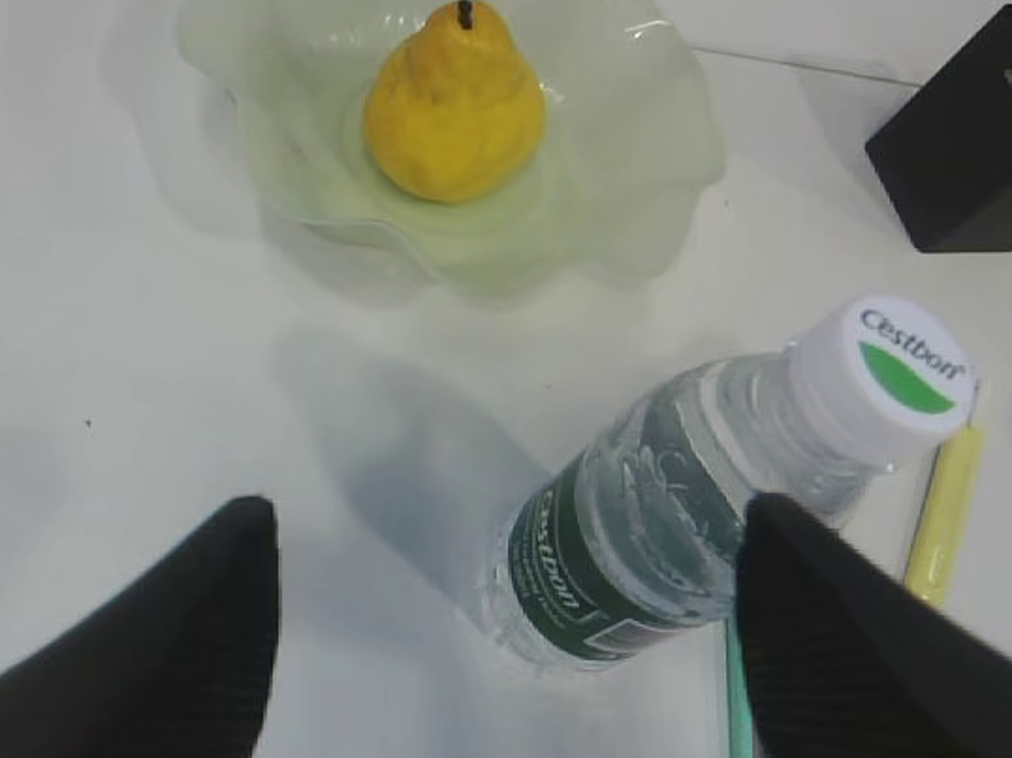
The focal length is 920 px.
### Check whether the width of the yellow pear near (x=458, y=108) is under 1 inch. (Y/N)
N.

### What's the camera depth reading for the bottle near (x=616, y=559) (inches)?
Roughly 9.4 inches.

